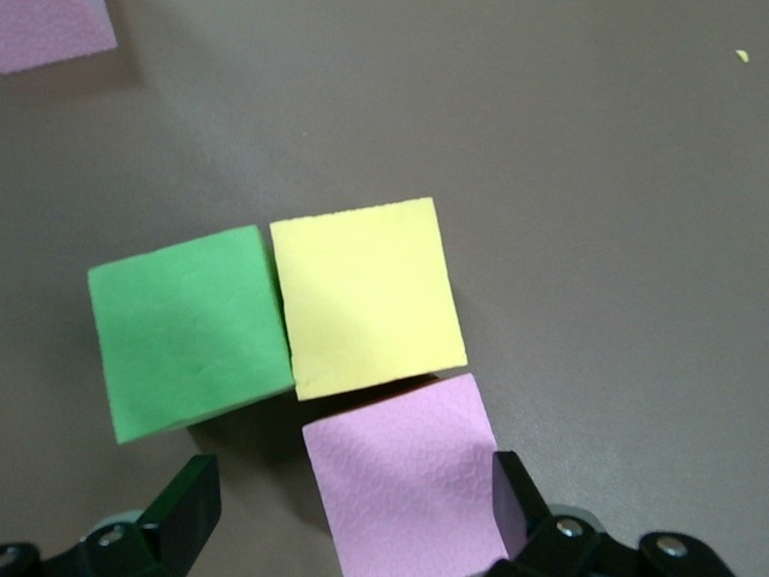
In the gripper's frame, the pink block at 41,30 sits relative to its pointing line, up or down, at 6.9 inches up.
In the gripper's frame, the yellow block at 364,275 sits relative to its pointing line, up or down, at 2.5 inches up.
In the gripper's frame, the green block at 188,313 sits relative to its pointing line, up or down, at 2.1 inches up.
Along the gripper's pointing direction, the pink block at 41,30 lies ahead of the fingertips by 3.0 inches.
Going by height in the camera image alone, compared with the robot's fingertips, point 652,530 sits lower.
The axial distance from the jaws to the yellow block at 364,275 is 0.4 inches.
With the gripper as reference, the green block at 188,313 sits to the left.
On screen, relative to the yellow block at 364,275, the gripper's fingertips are lower.
